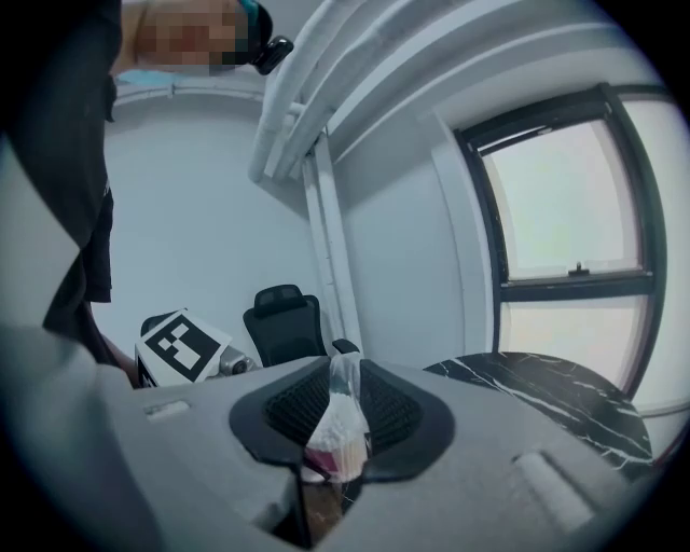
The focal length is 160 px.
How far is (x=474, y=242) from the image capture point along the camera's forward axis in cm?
50.9

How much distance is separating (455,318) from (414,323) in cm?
22.0

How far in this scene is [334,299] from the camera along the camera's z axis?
0.96 meters

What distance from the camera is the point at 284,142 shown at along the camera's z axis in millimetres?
911

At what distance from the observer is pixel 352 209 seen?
1012mm

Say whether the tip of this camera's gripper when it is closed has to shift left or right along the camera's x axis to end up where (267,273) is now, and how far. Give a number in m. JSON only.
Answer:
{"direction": "left", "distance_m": 0.549}

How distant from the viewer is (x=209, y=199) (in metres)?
0.87

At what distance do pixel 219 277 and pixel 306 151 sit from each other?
0.98 meters

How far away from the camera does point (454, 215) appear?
548mm

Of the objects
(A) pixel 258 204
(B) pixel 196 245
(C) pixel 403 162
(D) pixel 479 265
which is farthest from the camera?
(A) pixel 258 204

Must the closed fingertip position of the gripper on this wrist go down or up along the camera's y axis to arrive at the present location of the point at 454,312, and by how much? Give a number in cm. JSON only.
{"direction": "down", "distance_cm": 10.9}

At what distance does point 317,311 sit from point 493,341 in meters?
1.08

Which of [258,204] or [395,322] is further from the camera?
[258,204]

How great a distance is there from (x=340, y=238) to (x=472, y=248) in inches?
24.58

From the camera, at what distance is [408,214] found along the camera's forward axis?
720mm

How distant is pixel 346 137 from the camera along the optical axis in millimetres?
882

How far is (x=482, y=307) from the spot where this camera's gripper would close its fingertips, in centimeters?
67.9

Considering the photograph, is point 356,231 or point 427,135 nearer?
point 427,135

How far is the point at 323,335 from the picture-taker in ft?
3.75

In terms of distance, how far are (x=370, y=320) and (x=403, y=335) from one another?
0.849 feet

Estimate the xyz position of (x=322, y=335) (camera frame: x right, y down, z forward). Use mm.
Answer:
(-172, 446, 1139)

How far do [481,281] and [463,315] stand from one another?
0.17 m

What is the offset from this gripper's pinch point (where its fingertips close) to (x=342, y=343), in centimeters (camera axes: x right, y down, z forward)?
(-1.6, 33.0, 75.9)

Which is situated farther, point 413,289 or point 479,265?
point 413,289

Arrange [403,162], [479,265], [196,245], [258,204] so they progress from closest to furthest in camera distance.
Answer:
1. [479,265]
2. [403,162]
3. [196,245]
4. [258,204]

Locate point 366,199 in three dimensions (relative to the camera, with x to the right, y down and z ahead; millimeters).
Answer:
(115, -443, 908)

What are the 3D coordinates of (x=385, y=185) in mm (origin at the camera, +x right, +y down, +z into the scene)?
(205, -469, 784)
